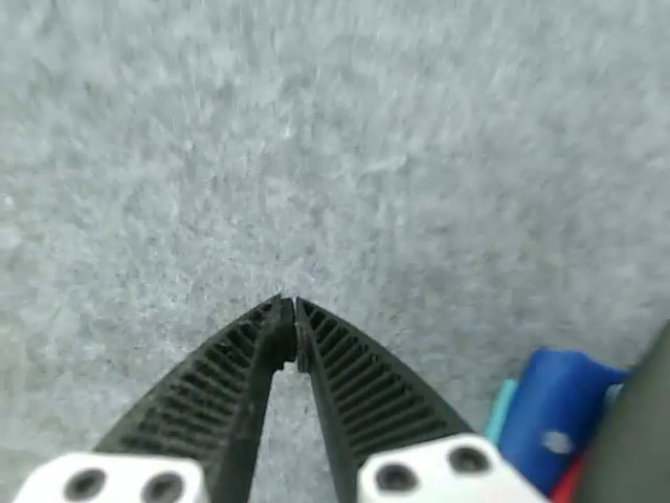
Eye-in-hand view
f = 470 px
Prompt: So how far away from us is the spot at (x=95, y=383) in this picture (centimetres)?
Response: 17.5

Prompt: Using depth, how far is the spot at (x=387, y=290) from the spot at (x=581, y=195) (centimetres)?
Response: 9.6

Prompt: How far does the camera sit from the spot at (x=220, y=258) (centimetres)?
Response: 18.5

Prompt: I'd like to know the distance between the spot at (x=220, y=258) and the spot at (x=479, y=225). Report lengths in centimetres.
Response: 10.7

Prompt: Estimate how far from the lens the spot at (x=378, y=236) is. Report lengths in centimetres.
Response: 19.4

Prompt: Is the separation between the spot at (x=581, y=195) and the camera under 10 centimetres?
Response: nope

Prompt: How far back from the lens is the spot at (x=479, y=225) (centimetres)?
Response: 20.0

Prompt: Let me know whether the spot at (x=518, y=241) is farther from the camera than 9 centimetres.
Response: yep

